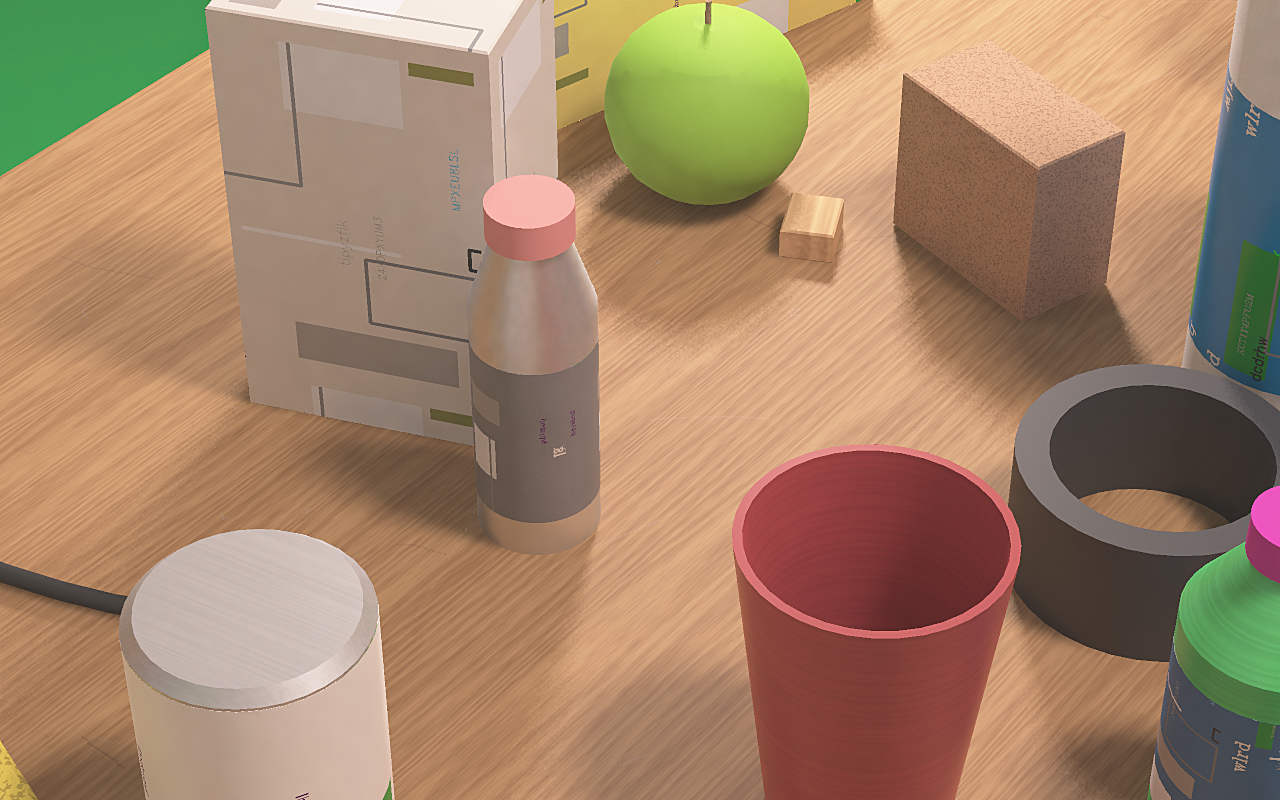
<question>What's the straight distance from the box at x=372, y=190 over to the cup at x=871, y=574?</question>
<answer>Close to 22.4 cm.</answer>
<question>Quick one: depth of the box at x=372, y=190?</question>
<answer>Somewhere near 97.3 cm.</answer>
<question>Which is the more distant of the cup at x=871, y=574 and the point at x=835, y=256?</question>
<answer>The point at x=835, y=256, by depth.</answer>
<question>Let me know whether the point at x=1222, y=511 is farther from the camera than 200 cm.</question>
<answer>no</answer>
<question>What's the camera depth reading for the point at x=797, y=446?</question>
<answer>About 103.4 cm from the camera.</answer>
